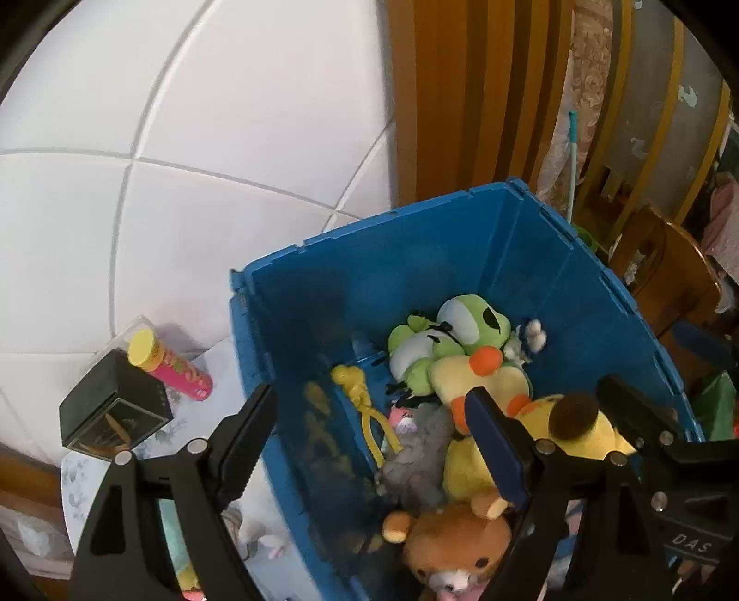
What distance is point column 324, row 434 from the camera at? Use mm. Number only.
290
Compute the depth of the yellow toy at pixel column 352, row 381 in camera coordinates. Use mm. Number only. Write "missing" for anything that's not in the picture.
458
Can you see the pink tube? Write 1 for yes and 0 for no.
1
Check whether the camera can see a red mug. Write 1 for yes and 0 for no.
0
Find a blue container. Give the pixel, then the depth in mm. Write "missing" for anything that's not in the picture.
column 531, row 239, 346mm
